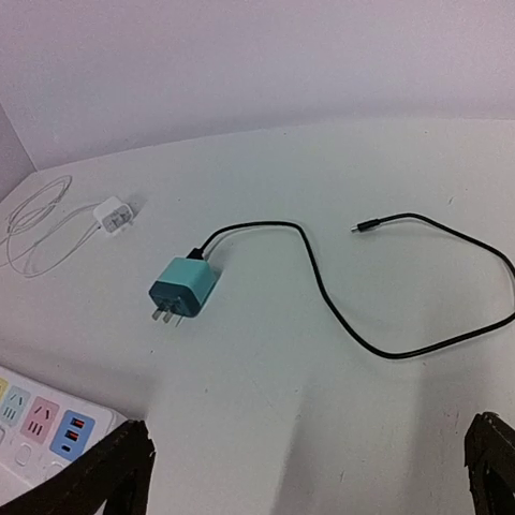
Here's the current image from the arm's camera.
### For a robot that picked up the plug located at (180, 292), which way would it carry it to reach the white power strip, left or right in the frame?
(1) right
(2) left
2

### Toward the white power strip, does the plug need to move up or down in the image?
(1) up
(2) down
2

